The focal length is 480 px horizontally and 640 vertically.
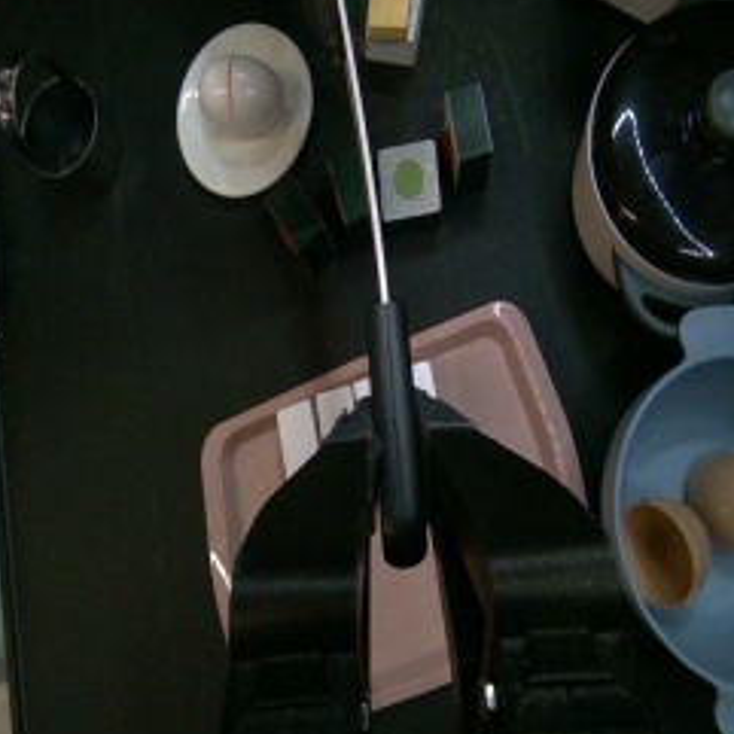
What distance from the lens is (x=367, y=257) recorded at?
422 millimetres

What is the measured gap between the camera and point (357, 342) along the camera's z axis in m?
0.410

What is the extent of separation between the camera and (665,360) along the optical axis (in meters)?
0.369

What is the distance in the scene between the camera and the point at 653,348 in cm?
37.2
